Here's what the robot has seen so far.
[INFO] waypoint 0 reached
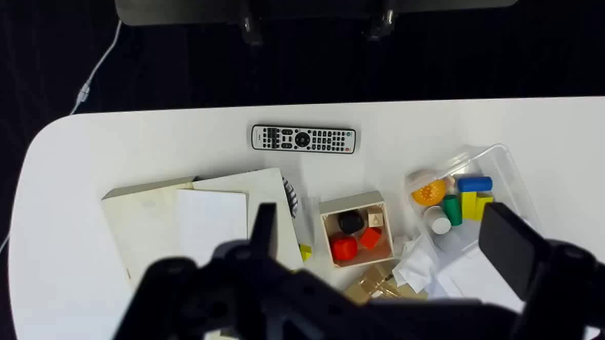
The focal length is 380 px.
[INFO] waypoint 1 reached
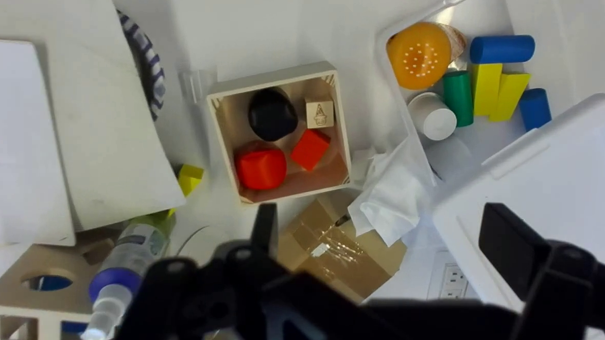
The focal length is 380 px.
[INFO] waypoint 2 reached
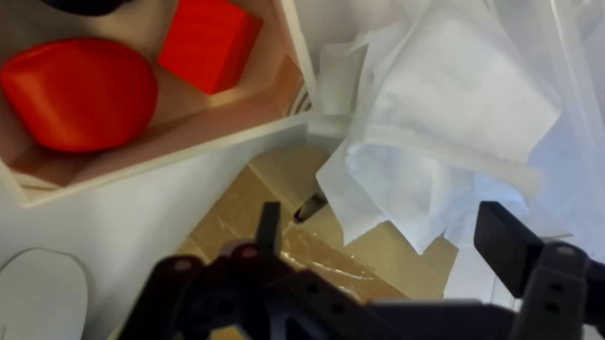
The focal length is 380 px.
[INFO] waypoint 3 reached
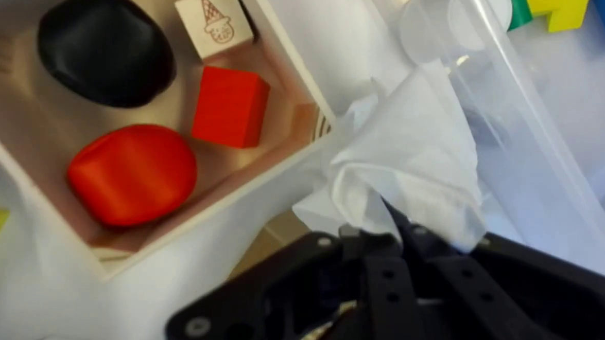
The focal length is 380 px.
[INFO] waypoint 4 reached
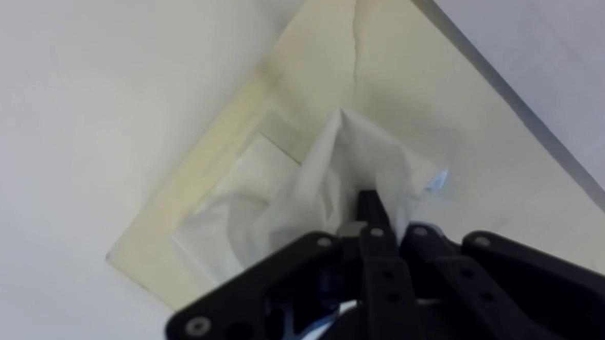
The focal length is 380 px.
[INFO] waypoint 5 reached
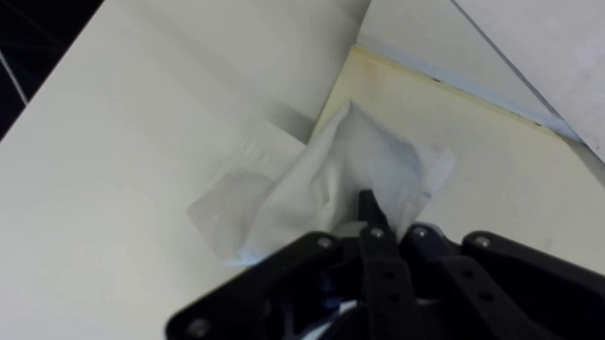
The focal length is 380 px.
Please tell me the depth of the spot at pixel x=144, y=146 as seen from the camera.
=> 7.7 inches
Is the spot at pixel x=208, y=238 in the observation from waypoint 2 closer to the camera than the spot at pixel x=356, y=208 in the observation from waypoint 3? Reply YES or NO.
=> NO
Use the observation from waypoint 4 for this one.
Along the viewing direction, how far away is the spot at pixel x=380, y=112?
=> 6.6 inches
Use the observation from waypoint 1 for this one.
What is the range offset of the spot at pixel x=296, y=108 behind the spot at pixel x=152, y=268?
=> 12.5 inches
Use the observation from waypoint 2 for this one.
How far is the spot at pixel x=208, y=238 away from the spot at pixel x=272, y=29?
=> 4.5 inches
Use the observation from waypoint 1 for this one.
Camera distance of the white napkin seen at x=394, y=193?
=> 16.5 inches
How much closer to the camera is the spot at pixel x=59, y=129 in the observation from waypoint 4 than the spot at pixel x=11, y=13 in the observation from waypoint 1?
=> 5.9 inches
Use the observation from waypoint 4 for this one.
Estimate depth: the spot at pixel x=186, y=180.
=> 7.0 inches
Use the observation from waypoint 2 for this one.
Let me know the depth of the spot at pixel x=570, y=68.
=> 8.2 inches
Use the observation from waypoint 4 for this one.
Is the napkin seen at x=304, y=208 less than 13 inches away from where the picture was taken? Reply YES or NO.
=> YES
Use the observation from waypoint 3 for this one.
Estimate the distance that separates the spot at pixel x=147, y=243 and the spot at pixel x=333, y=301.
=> 4.0 inches
